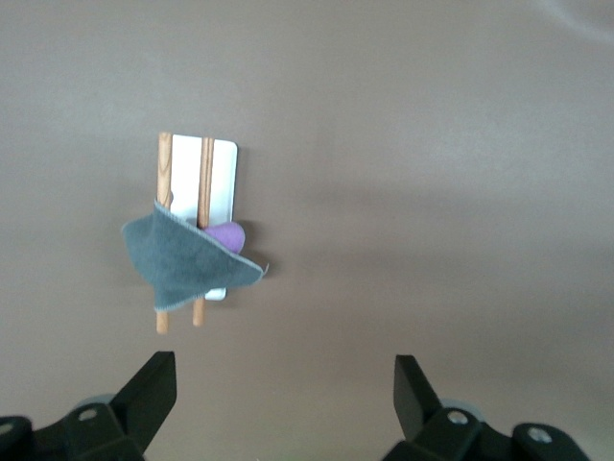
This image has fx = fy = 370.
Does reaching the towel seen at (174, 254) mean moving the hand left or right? Left.
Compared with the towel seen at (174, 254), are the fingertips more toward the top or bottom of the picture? Bottom.
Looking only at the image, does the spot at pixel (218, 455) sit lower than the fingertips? Yes.
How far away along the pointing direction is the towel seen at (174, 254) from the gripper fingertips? 27.0 centimeters.
